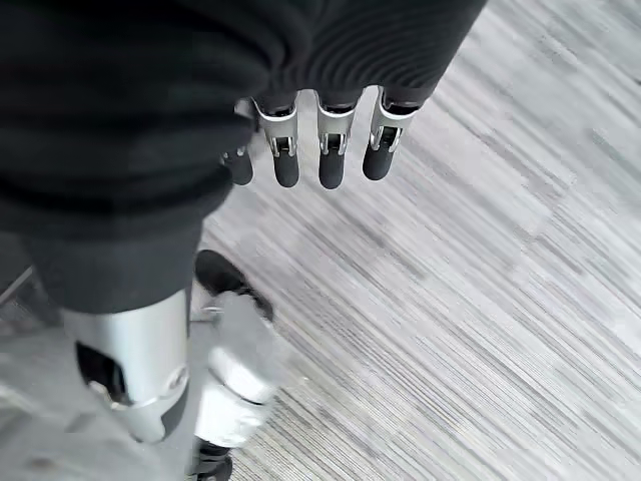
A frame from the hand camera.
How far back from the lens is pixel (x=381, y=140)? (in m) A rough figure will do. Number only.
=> 0.15
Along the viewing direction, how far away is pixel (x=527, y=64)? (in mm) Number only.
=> 689
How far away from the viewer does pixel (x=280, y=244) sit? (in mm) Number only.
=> 604
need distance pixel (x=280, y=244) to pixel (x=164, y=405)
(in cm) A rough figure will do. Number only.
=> 51
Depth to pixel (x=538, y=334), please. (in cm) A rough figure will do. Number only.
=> 61
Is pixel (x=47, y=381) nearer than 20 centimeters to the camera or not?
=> yes
